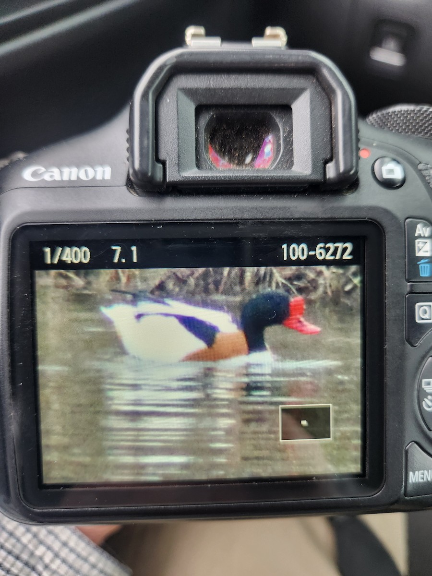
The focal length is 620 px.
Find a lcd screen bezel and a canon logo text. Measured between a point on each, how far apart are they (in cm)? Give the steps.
Lcd screen bezel: pixel (191, 488), depth ≈ 12.1 cm
Canon logo text: pixel (66, 173), depth ≈ 11.7 cm
Offset in the image plane ≈ 6.5 cm
Depth offset = 12.1 - 11.7 = 0.4 cm
Distance = sqrt(offset in the image plane^2 + depth offset^2) = sqrt(6.5^2 + 0.4^2) = 6.5 cm
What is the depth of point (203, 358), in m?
0.118
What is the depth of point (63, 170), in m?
0.117
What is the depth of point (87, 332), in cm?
11.8
